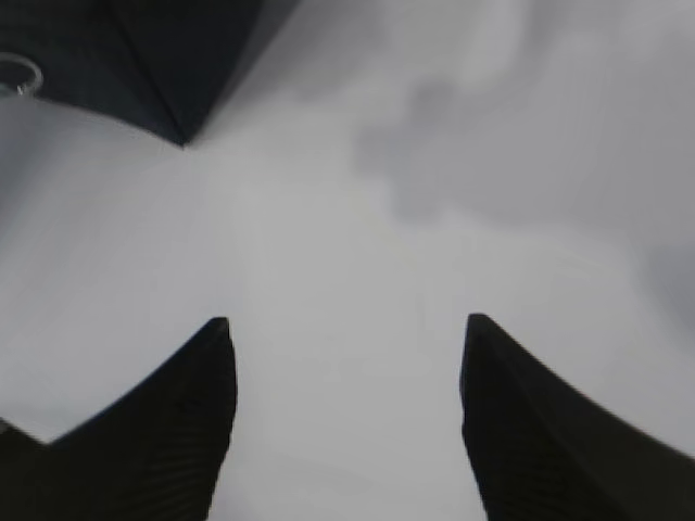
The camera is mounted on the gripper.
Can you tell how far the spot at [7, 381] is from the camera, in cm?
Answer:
Estimated at 26.3 cm.
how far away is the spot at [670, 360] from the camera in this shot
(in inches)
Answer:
It's roughly 10.4 in from the lens.
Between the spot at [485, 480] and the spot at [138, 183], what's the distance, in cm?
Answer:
Straight line: 23.2 cm.
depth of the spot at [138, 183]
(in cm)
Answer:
Around 27.5 cm.
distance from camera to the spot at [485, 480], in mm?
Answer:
About 102 mm from the camera.
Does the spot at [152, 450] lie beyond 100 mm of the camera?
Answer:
nope
